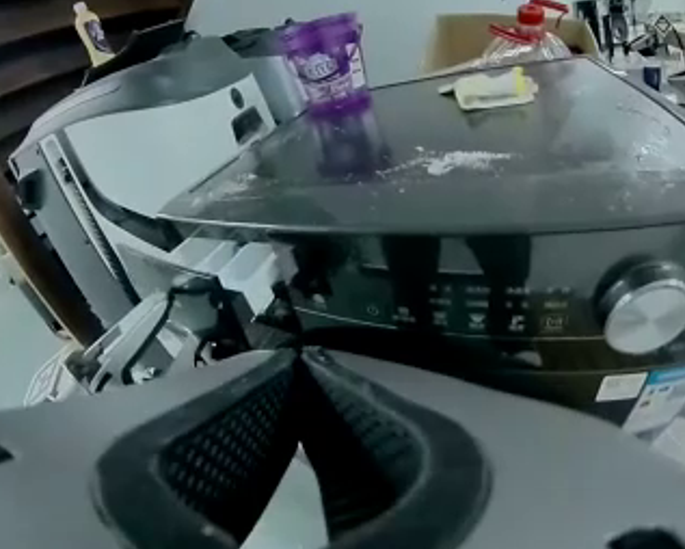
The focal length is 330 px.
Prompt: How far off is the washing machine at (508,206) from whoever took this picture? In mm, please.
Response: 207 millimetres.

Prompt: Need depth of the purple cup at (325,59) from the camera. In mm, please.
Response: 496 millimetres.

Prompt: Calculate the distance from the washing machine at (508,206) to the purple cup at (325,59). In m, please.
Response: 0.46 metres.

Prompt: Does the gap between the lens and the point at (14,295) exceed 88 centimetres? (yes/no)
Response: Yes.

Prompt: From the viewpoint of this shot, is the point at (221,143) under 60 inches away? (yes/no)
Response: Yes.

